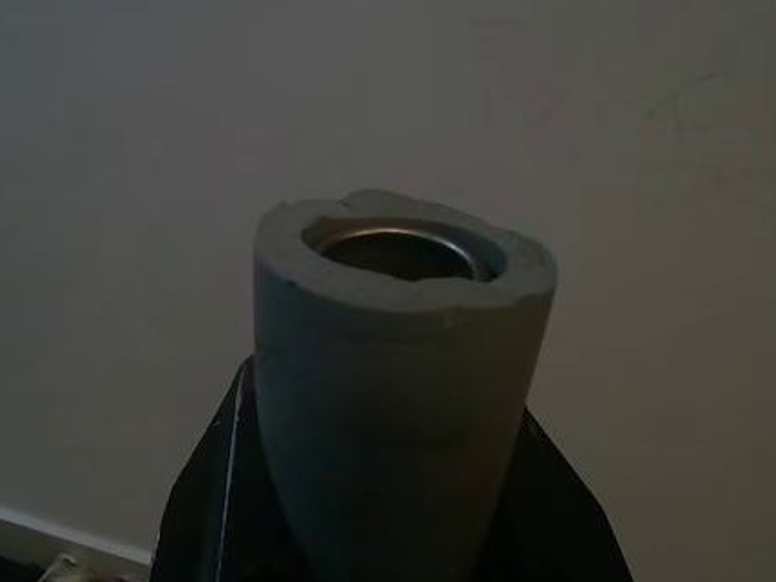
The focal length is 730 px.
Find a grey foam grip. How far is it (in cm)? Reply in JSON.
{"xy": [394, 379], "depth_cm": 6.1}
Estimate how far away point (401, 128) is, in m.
0.53
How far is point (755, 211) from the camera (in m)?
0.47
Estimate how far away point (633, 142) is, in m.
0.48
